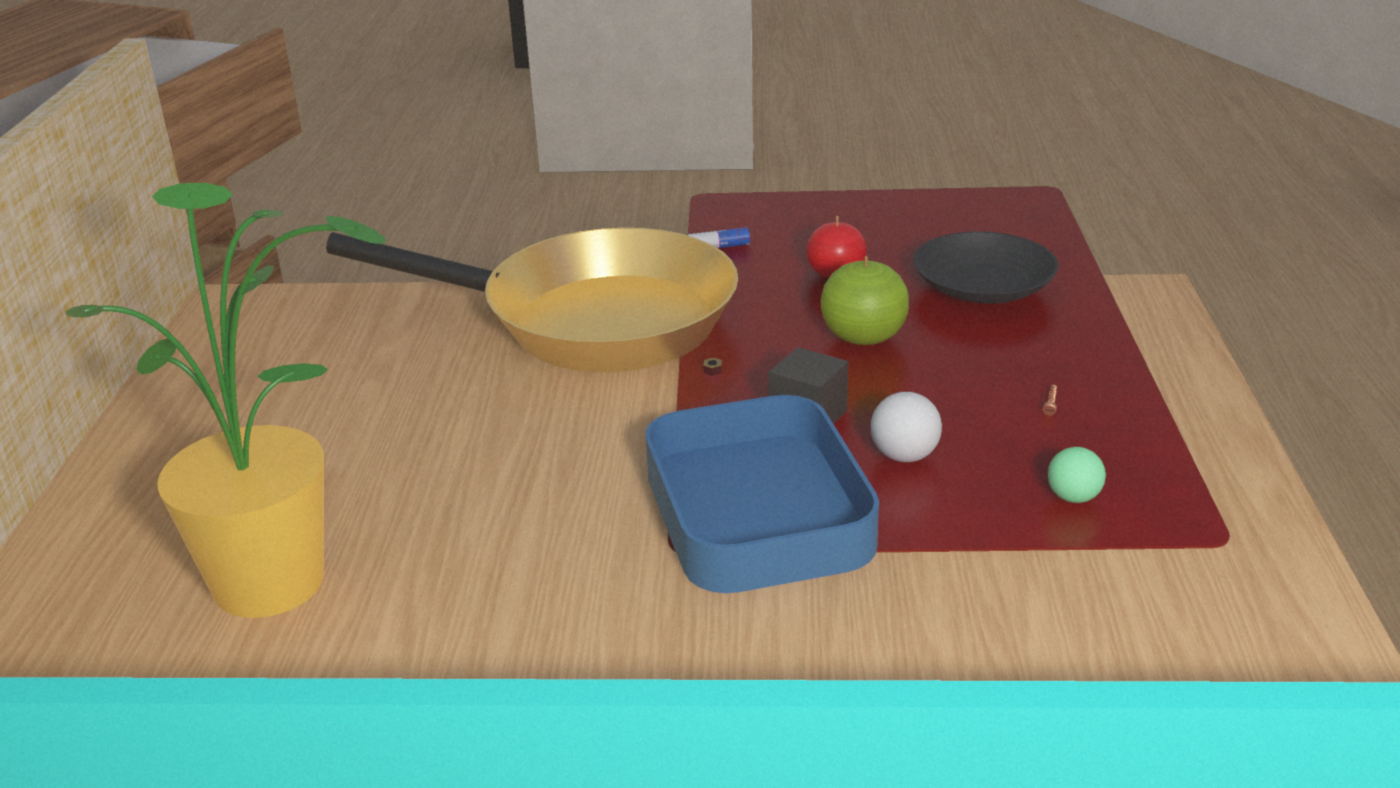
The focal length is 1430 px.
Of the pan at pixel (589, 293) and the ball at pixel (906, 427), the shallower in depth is the ball.
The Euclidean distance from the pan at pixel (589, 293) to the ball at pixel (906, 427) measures 426 mm.
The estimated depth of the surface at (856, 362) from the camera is 1300 mm.
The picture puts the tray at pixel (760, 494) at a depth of 1123 mm.
